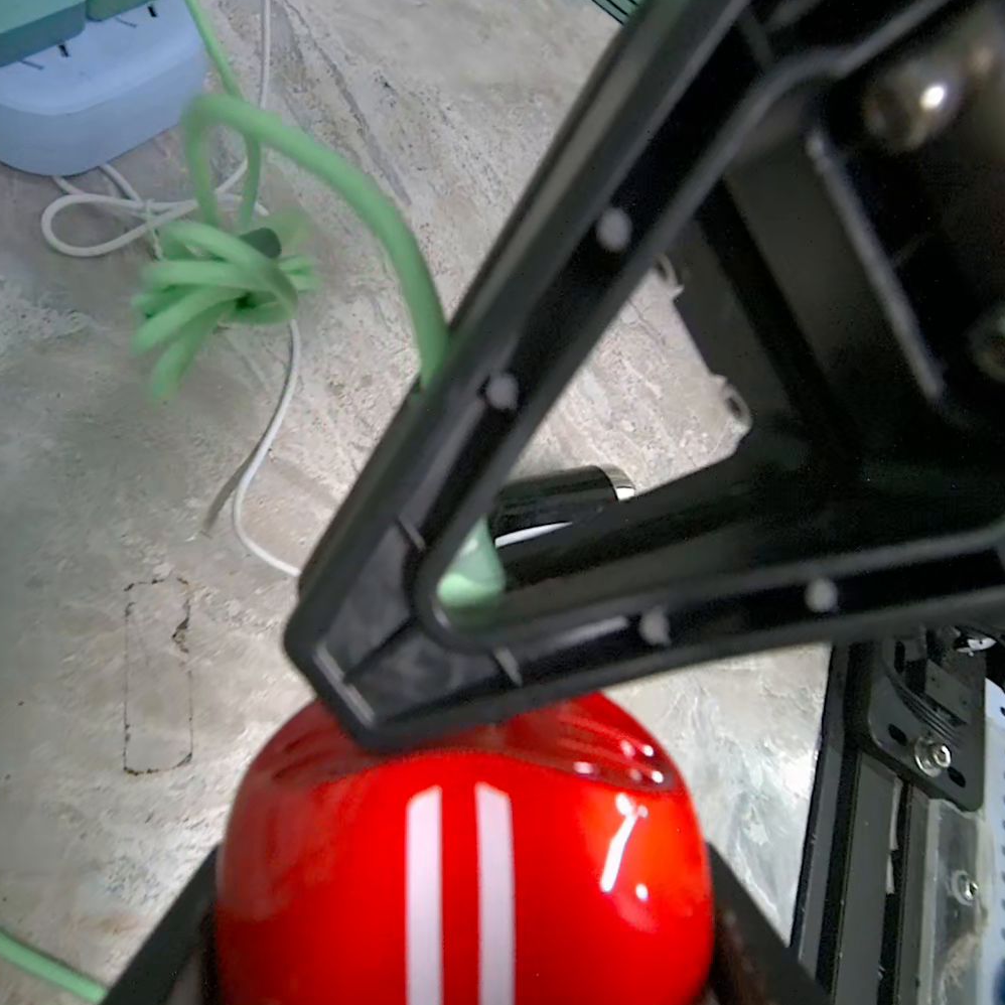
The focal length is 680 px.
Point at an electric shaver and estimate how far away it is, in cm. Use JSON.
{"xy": [461, 893], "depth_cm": 6.6}
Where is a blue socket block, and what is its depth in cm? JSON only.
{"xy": [11, 108], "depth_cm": 22.5}
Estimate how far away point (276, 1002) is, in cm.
6.6
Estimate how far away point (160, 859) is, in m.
0.188
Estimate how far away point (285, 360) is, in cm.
25.7
